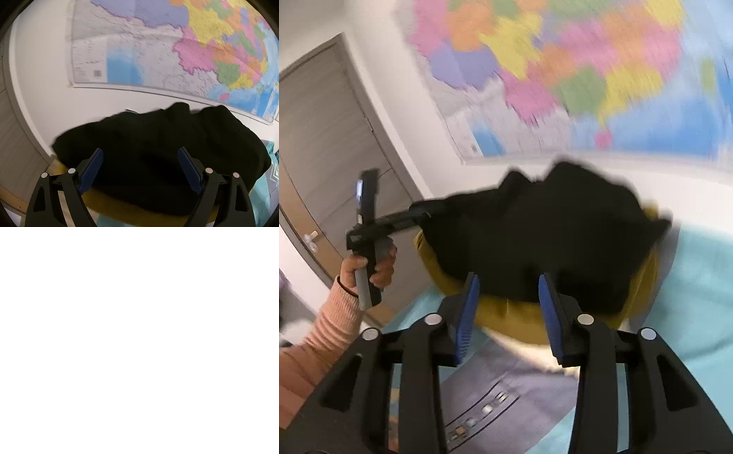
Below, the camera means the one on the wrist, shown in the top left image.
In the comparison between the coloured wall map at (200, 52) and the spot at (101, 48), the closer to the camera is the coloured wall map at (200, 52).
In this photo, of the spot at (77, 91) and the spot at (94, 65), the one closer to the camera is the spot at (94, 65).
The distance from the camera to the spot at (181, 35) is 18.5 centimetres.
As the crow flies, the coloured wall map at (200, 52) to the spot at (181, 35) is 6.3 centimetres.
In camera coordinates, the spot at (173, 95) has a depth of 28.6 centimetres.
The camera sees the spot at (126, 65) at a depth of 26.2 centimetres.
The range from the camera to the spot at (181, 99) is 28.7 centimetres.
